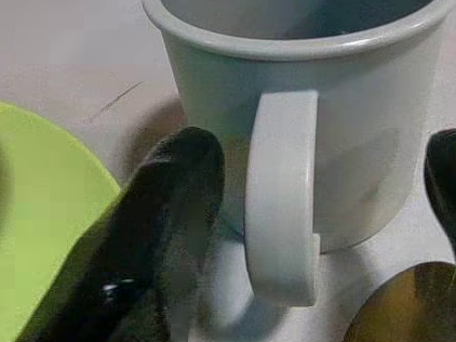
- What would the mug handle measure tip to tip? (Unit: cm) Format: JSON
- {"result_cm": 4.4}
- Tell me the distance from the viewpoint to the mug handle. (Unit: cm) Format: JSON
- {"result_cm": 8.2}
- What's the minimum gripper opening that fits around the mug handle? (Unit: cm) Format: JSON
- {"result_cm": 1.2}
